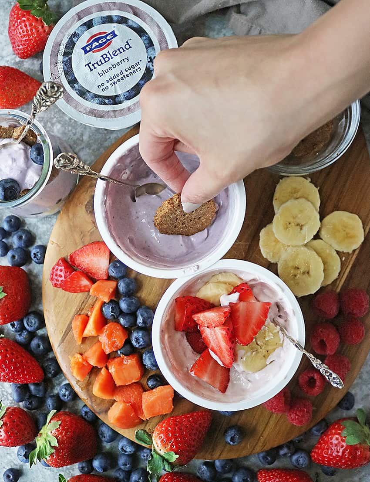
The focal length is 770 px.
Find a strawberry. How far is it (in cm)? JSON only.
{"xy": [175, 440], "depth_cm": 50.0}
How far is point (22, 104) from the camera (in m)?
0.552
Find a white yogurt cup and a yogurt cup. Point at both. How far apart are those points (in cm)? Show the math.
White yogurt cup: pixel (185, 356), depth ~ 50.7 cm
Yogurt cup: pixel (140, 217), depth ~ 51.2 cm
Difference in the image plane ~ 9.7 cm
Depth difference = 51.2 - 50.7 = 0.5 cm
Total distance = sqrt(difference in the image plane**2 + depth difference**2) = sqrt(9.7**2 + 0.5**2) = 9.7 cm
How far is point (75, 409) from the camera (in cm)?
55.5
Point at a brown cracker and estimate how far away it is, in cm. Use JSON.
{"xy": [182, 218], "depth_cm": 49.0}
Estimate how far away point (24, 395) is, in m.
0.550
